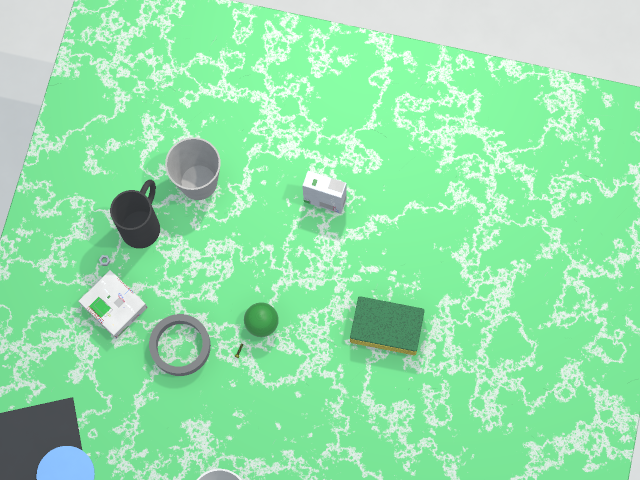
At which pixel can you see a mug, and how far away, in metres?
(136, 216), 2.411 metres

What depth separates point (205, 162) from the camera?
2417mm

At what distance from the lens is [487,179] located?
2.424 metres

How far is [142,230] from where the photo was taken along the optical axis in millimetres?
2312

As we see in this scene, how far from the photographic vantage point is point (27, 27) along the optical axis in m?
3.340

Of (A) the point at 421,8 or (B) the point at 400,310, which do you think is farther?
(A) the point at 421,8

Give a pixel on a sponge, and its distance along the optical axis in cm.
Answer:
(387, 325), 231.8 cm

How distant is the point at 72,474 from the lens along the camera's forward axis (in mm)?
2128

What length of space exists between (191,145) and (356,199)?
0.957 feet

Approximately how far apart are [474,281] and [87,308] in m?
0.638

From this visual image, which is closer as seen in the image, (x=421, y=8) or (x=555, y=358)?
(x=555, y=358)

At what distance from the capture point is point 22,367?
234.8 centimetres

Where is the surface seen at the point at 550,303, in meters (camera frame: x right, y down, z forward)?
(0.380, 0.105, 2.364)

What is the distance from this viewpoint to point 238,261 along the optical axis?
7.845ft

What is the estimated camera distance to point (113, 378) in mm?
2340

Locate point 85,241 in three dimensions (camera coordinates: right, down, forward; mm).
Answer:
(-393, 3, 2405)

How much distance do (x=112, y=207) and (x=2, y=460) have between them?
0.439m

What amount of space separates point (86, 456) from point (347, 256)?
55.4 centimetres

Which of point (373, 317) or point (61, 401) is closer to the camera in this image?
point (61, 401)
